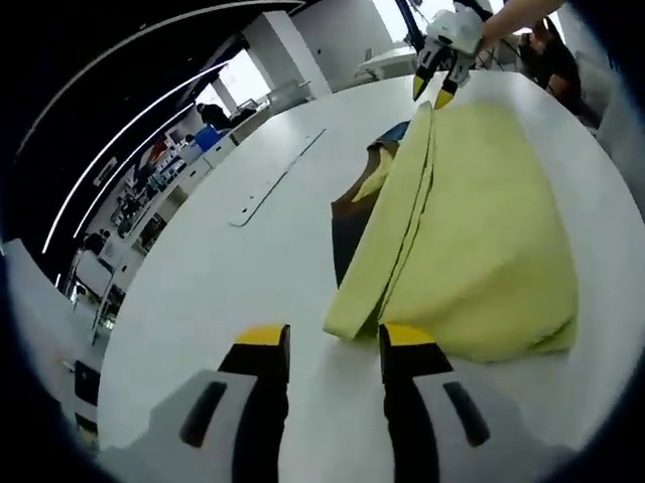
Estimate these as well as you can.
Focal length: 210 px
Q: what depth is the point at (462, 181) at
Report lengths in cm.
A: 17.0 cm
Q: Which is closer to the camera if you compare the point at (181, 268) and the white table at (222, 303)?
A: the white table at (222, 303)
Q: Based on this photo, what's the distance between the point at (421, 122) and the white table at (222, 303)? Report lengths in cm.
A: 36.5 cm
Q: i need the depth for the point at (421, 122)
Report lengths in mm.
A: 261 mm
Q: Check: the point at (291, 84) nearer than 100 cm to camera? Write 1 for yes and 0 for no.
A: 0
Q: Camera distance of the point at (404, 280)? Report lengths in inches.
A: 5.4 in
